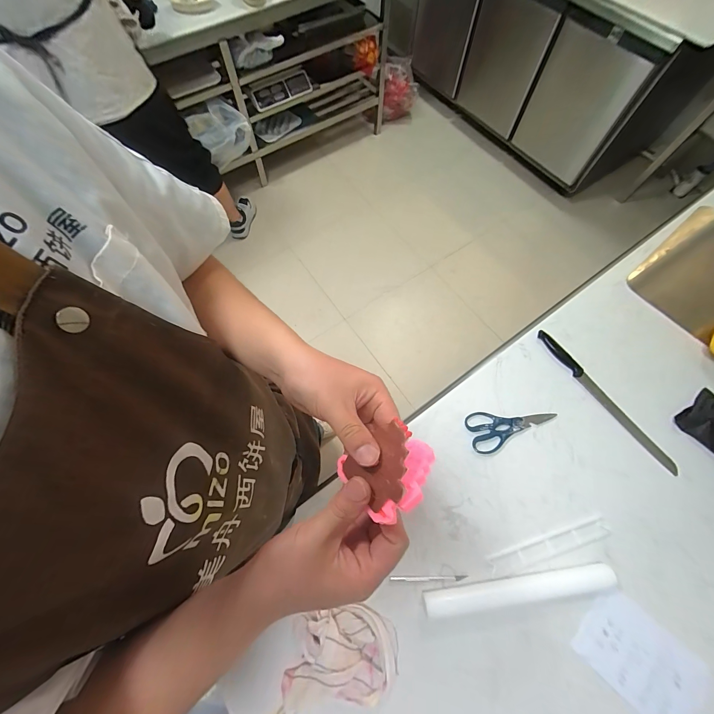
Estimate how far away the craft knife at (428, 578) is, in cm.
52.7
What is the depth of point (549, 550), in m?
0.533
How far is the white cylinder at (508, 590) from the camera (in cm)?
50.9
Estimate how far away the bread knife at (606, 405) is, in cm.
63.6
